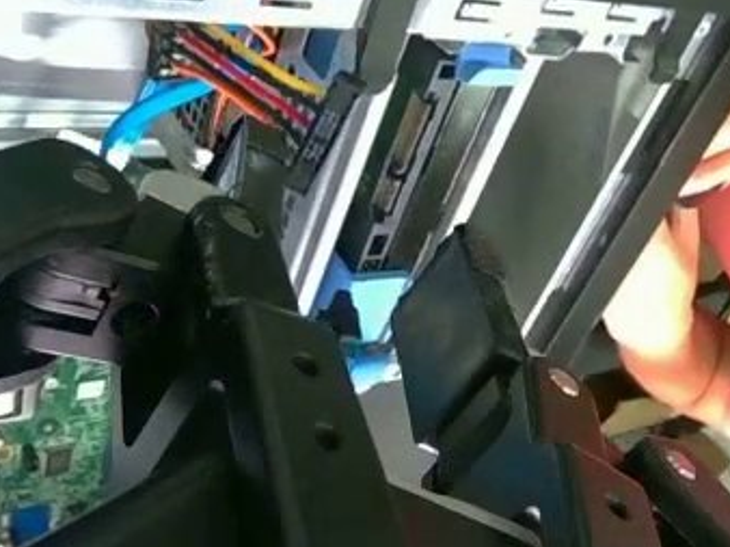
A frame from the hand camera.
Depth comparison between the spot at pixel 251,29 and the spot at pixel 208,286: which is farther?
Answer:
the spot at pixel 251,29
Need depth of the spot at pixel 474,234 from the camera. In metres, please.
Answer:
0.162 m
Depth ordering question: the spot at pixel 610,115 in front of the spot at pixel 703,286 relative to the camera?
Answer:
yes
